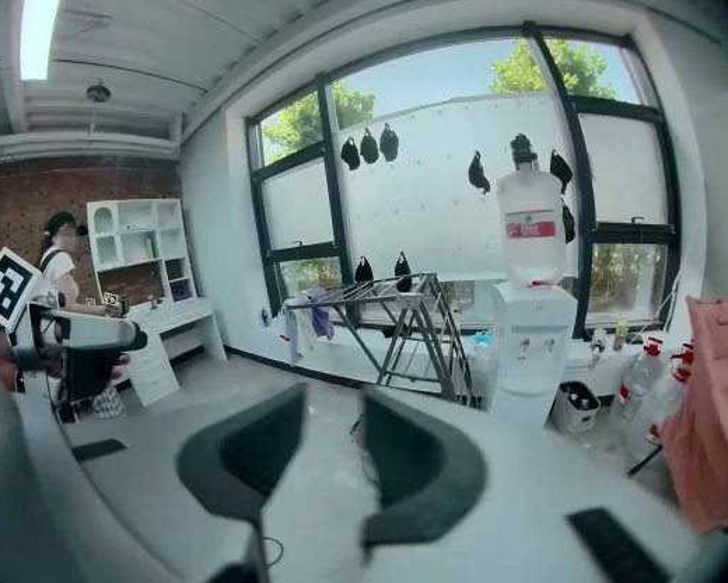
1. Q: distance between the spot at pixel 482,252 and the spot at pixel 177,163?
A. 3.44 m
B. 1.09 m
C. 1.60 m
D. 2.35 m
A
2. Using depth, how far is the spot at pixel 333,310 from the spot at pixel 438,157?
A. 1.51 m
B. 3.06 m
A
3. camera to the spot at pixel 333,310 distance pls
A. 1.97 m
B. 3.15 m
A
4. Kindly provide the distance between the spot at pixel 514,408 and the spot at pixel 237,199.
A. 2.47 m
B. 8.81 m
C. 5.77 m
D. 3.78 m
A
